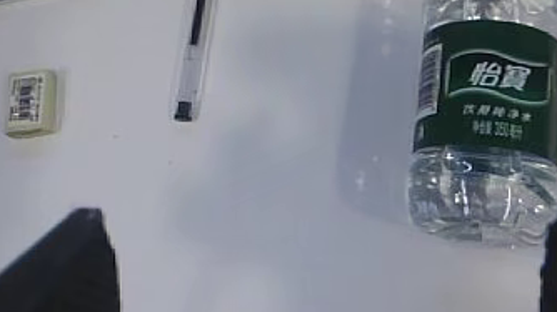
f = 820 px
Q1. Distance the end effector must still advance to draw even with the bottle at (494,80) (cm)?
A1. 18.8 cm

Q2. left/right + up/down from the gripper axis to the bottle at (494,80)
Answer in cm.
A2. 7.1 cm right and 6.9 cm down

